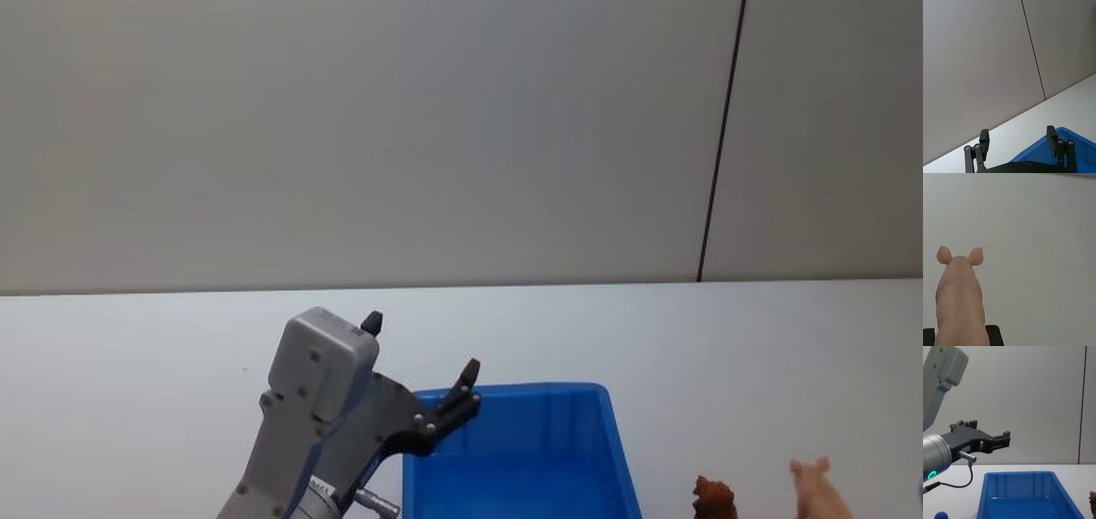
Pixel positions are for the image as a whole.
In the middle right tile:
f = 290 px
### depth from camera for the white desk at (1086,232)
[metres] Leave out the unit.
0.404

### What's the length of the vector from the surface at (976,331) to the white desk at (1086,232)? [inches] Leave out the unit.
11.3

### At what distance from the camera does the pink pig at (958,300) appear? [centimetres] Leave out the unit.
15.8

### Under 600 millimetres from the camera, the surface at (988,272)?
yes

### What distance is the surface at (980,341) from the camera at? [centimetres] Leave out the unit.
15.0

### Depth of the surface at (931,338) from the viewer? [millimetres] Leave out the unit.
155

